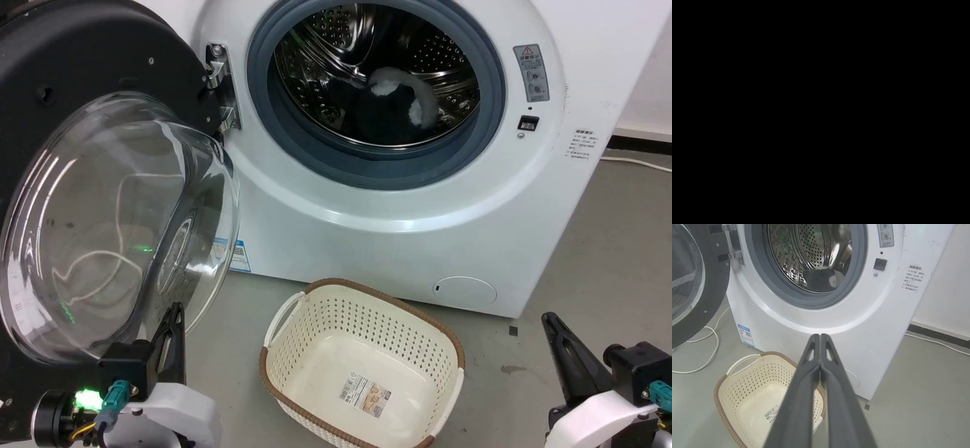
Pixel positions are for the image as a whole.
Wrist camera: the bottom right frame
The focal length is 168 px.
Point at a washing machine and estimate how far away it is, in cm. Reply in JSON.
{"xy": [791, 330], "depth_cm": 57.3}
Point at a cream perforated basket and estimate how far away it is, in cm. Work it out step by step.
Location: (735, 385)
Endpoints: (731, 435), (766, 352)
Apparent size = √((766 − 731)² + (435 − 352)²) = 90 px
True size ≈ 26.1 cm
Depth = focal length × true size / apparent size = 168 × 26.1 / 90 = 48.7 cm
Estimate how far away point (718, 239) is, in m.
0.443
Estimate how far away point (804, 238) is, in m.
0.672
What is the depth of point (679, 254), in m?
0.369
